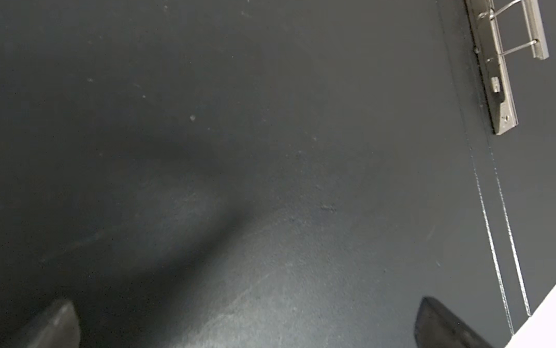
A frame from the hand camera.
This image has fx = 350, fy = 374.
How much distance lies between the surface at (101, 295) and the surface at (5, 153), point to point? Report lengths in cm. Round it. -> Close to 5 cm.
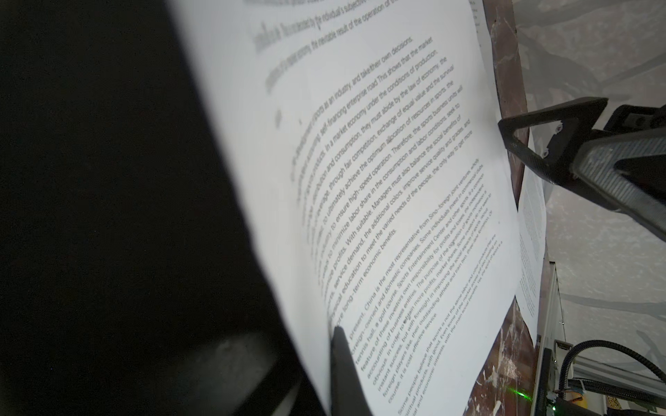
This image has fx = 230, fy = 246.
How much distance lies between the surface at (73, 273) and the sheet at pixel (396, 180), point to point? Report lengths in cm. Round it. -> Close to 13 cm.
